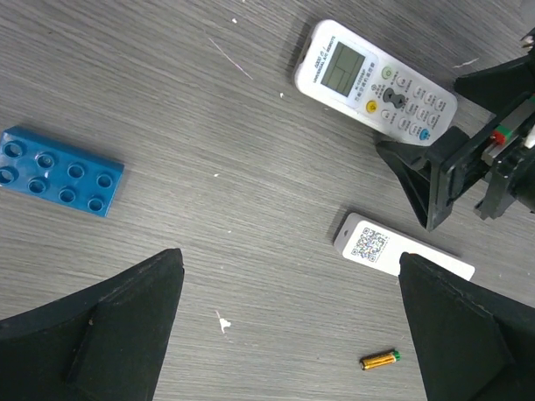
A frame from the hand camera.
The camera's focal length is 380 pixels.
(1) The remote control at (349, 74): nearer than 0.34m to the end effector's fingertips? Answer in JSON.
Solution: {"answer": true}
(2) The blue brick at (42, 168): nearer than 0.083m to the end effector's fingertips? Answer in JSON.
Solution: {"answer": false}
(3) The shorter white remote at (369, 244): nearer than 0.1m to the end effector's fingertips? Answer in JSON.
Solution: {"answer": false}
